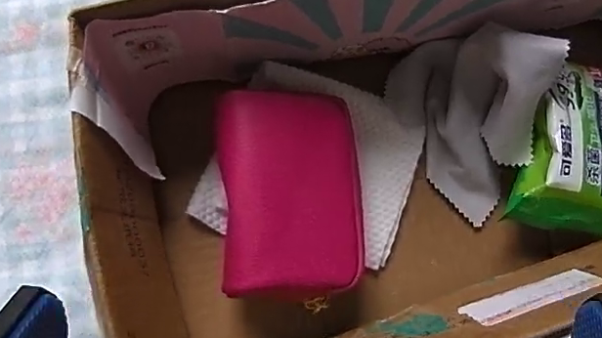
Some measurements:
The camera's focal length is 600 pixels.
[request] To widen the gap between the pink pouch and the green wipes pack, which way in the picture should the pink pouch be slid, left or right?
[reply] left
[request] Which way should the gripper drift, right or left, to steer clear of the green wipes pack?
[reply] left
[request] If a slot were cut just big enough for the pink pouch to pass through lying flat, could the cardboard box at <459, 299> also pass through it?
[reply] no
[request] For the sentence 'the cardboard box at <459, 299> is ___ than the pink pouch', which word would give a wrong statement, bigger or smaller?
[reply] smaller
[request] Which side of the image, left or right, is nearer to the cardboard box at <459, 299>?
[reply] right
